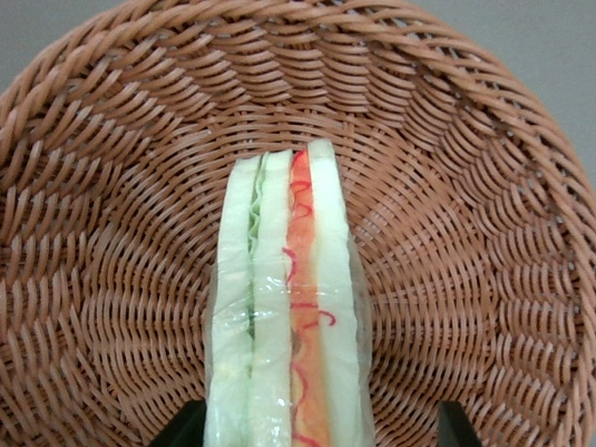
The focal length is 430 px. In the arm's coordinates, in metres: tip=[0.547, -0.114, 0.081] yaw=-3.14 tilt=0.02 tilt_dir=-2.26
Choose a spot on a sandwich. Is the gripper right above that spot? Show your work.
Sandwich: pixel (287, 347)
Where the gripper would land: (327, 411)
Error right in the picture: about -0.010 m
Error up in the picture: about 0.034 m
Picture right, in the arm's axes = (cos(yaw), sin(yaw)) = (cos(-3.14), sin(-3.14)) = (-1.000, -0.002)
Picture up, in the arm's axes = (-sin(yaw), cos(yaw)) = (0.002, -1.000)
Move = error right * picture right + error up * picture up = -0.010 * (-1.000, -0.002) + 0.034 * (0.002, -1.000) = (0.010, -0.034) m
Goal = tip + move = (0.547, -0.114) + (0.010, -0.034) = (0.557, -0.148) m
Distance to move = sqrt(0.010^2 + (-0.034)^2) = 0.035 m
Lined up (within 0.02 m)? 0.035 >= 0.02, so no
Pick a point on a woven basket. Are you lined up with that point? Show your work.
Woven basket: pixel (500, 223)
Where the gripper would land: (327, 411)
Error right in the picture: about 0.082 m
Error up in the picture: about 0.068 m
Picture right, in the arm's axes = (cos(yaw), sin(yaw)) = (cos(-3.14), sin(-3.14)) = (-1.000, -0.002)
Picture up, in the arm's axes = (-sin(yaw), cos(yaw)) = (0.002, -1.000)
Move = error right * picture right + error up * picture up = 0.082 * (-1.000, -0.002) + 0.068 * (0.002, -1.000) = (-0.082, -0.068) m
Goal = tip + move = (0.547, -0.114) + (-0.082, -0.068) = (0.465, -0.182) m
Distance to move = sqrt((-0.082)^2 + (-0.068)^2) = 0.107 m
Lined up (within 0.02 m)? 0.107 >= 0.02, so no
